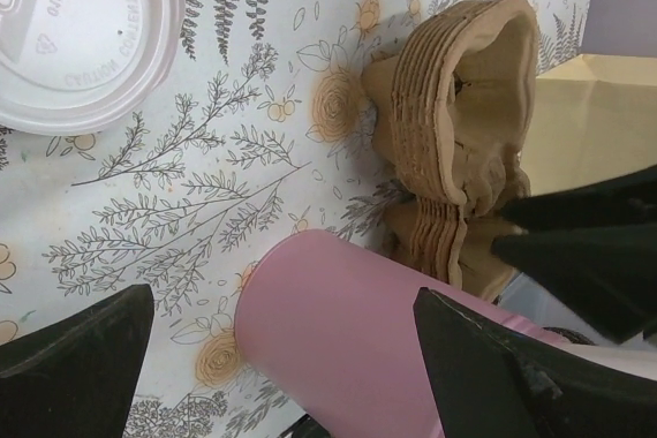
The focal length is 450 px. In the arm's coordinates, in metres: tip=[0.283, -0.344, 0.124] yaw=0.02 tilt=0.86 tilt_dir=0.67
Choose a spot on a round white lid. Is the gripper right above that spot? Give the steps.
Round white lid: at (47, 48)
Where the gripper would land: (143, 221)
Error right in the picture ≈ -0.033 m
Error up in the picture ≈ 0.077 m
Picture right, in the arm's axes = (cos(yaw), sin(yaw)) = (cos(0.02), sin(0.02)) = (1.000, 0.020)
Picture up, in the arm's axes = (-sin(yaw), cos(yaw)) = (-0.020, 1.000)
Move = error right · picture right + error up · picture up = -0.033 · (1.000, 0.020) + 0.077 · (-0.020, 1.000) = (-0.035, 0.076) m
Goal = tip + move = (0.283, -0.344) + (-0.035, 0.076) = (0.248, -0.268) m
Distance to move = √((-0.035)² + 0.076²) = 0.084 m
Lined up (within 0.02 m)? 0.084 ≥ 0.02, so no
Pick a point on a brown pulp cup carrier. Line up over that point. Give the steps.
Brown pulp cup carrier: at (467, 106)
Where the gripper would land: (143, 221)
Error right in the picture ≈ 0.212 m
Error up in the picture ≈ 0.043 m
Picture right, in the arm's axes = (cos(yaw), sin(yaw)) = (cos(0.02), sin(0.02)) = (1.000, 0.020)
Picture up, in the arm's axes = (-sin(yaw), cos(yaw)) = (-0.020, 1.000)
Move = error right · picture right + error up · picture up = 0.212 · (1.000, 0.020) + 0.043 · (-0.020, 1.000) = (0.211, 0.047) m
Goal = tip + move = (0.283, -0.344) + (0.211, 0.047) = (0.494, -0.297) m
Distance to move = √(0.211² + 0.047²) = 0.216 m
Lined up before the move (within 0.02 m)? 0.216 ≥ 0.02, so no
